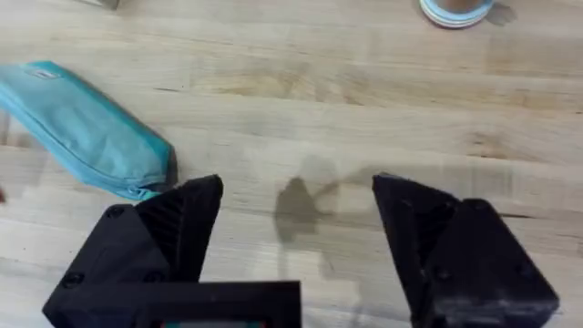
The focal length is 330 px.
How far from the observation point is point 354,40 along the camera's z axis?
0.383 meters

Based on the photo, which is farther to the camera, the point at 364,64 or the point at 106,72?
the point at 106,72

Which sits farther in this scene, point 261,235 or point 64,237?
point 64,237

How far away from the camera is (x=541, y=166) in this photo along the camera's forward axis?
1.129ft

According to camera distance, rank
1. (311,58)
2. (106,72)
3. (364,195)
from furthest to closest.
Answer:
(106,72), (311,58), (364,195)

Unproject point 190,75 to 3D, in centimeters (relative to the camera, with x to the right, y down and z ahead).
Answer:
(-12.7, -10.2, 40.4)

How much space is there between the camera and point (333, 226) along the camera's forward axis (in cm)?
36.4

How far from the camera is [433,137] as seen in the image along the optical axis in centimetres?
36.1

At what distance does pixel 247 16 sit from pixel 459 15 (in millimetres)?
238

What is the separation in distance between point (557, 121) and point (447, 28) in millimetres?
151

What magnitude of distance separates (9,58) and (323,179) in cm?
44.2

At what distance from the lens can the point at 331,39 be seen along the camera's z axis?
1.268 feet

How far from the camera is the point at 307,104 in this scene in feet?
1.253

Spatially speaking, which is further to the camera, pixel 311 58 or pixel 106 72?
pixel 106 72

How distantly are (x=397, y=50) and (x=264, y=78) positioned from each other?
0.155m

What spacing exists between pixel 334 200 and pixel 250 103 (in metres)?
0.149

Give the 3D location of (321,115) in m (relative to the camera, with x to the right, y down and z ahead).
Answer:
(0.029, -0.050, 0.379)

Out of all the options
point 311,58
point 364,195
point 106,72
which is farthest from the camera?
point 106,72

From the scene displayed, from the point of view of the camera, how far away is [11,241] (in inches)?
16.13

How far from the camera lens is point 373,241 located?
1.172 ft

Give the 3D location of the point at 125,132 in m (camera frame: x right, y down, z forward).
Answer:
(-0.184, -0.029, 0.359)

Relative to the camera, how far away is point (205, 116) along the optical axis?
0.396 m

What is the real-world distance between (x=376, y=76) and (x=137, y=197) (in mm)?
289
